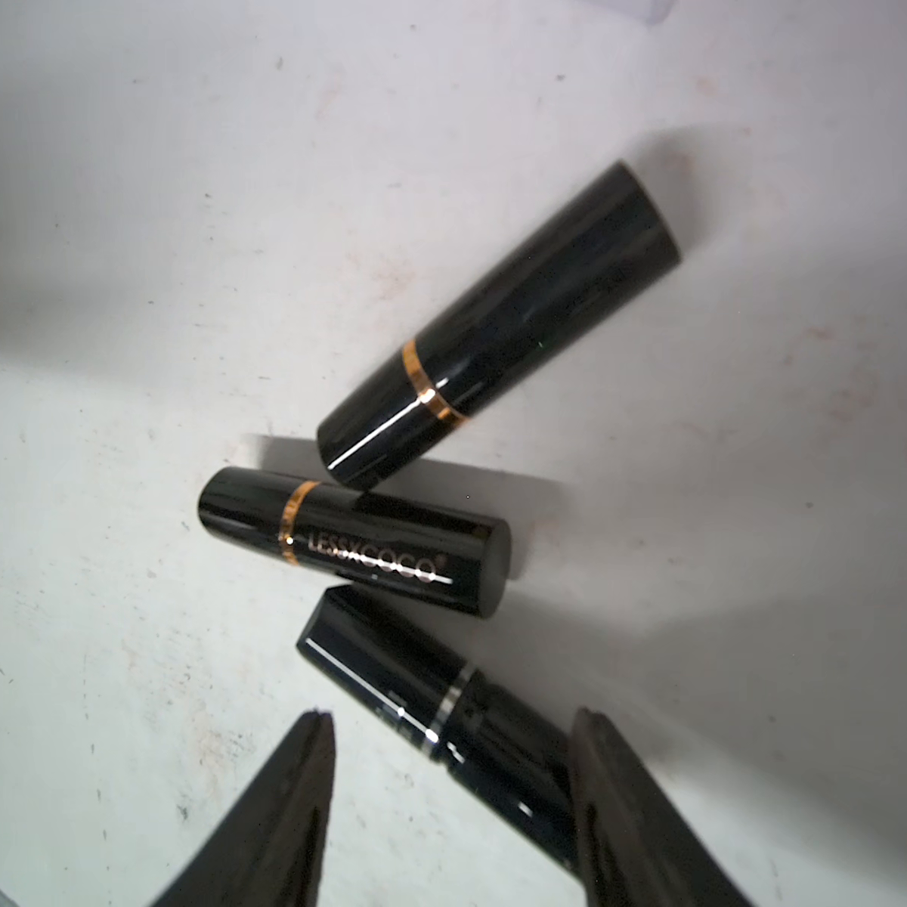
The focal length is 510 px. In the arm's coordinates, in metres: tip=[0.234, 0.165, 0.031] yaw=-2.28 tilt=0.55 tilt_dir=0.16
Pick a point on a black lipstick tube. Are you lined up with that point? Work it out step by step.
Black lipstick tube: at (602, 250)
Spot straight below the gripper: (469, 707)
Gap right in the image ≈ 0.023 m
Gap up in the image ≈ 0.082 m
Image right, in the arm's axes = (cos(yaw), sin(yaw)) = (cos(-2.28), sin(-2.28)) = (-0.651, -0.759)
Image up, in the arm's axes = (-sin(yaw), cos(yaw)) = (0.759, -0.651)
Move = gap right * image right + gap up * image up = 0.023 * (-0.651, -0.759) + 0.082 * (0.759, -0.651) = (0.047, -0.071) m
New position = tip + move = (0.234, 0.165) + (0.047, -0.071) = (0.281, 0.094) m
Length of the move = sqrt(0.047^2 + (-0.071)^2) = 0.085 m
Lined up (within 0.02 m)? 0.085 >= 0.02, so no
